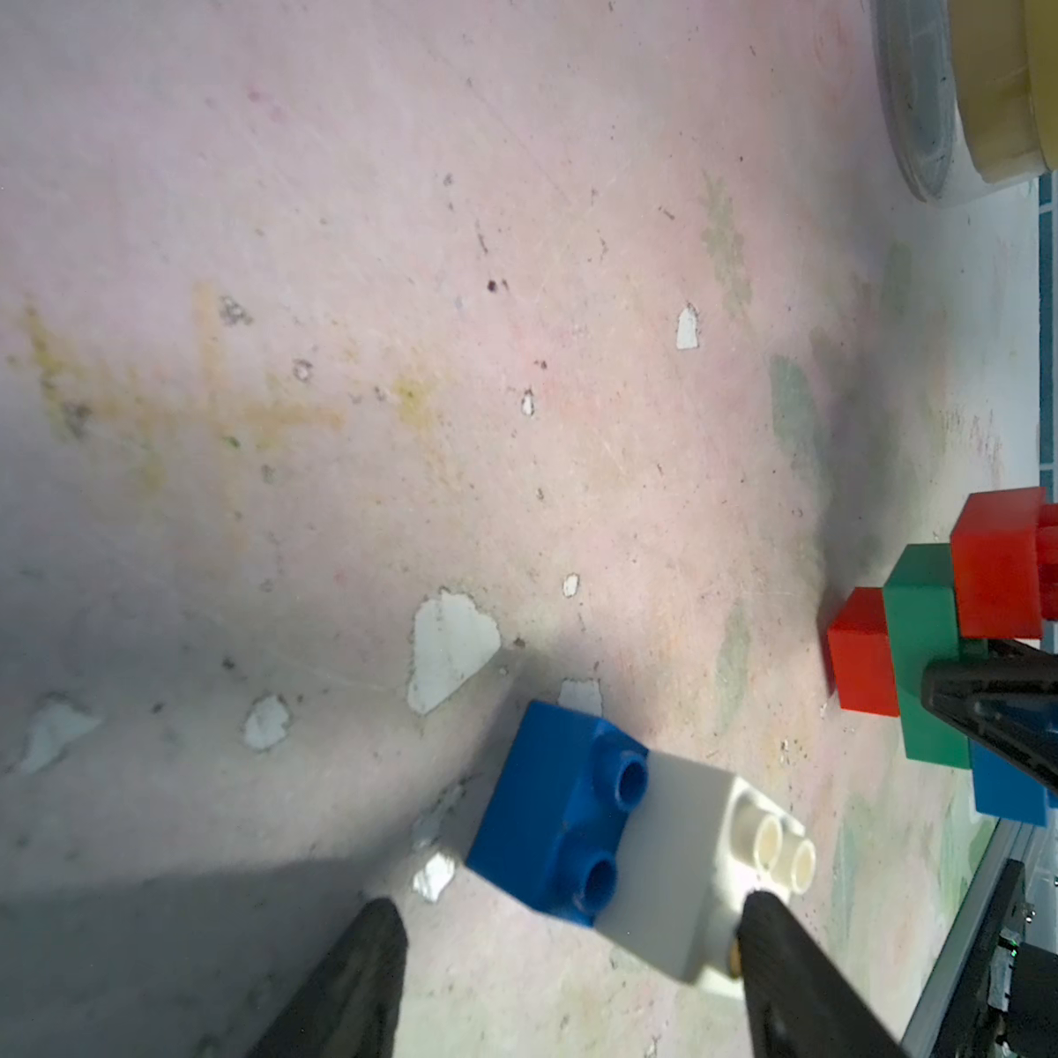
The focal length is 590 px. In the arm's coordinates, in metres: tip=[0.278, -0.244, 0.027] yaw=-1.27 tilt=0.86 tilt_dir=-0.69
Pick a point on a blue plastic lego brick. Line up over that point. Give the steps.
Blue plastic lego brick: at (572, 780)
Where the gripper would land: (569, 903)
Error right in the picture ≈ 0.004 m
Error up in the picture ≈ 0.017 m
Picture right, in the arm's axes = (cos(yaw), sin(yaw)) = (cos(-1.27), sin(-1.27)) = (0.296, -0.955)
Picture up, in the arm's axes = (-sin(yaw), cos(yaw)) = (0.955, 0.296)
Move = error right · picture right + error up · picture up = 0.004 · (0.296, -0.955) + 0.017 · (0.955, 0.296) = (0.017, 0.001) m
Goal = tip + move = (0.278, -0.244) + (0.017, 0.001) = (0.295, -0.243) m
Length of the move = √(0.017² + 0.001²) = 0.017 m
Lined up before moving (within 0.02 m)? 0.017 < 0.02, so yes
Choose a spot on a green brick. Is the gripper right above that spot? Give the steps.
Green brick: at (919, 597)
Where the gripper would land: (569, 903)
Error right in the picture ≈ 0.135 m
Error up in the picture ≈ 0.038 m
Picture right, in the arm's axes = (cos(yaw), sin(yaw)) = (cos(-1.27), sin(-1.27)) = (0.296, -0.955)
Picture up, in the arm's axes = (-sin(yaw), cos(yaw)) = (0.955, 0.296)
Move = error right · picture right + error up · picture up = 0.135 · (0.296, -0.955) + 0.038 · (0.955, 0.296) = (0.076, -0.118) m
Goal = tip + move = (0.278, -0.244) + (0.076, -0.118) = (0.354, -0.362) m
Length of the move = √(0.076² + (-0.118)²) = 0.140 m
Lined up (within 0.02 m)? 0.140 ≥ 0.02, so no
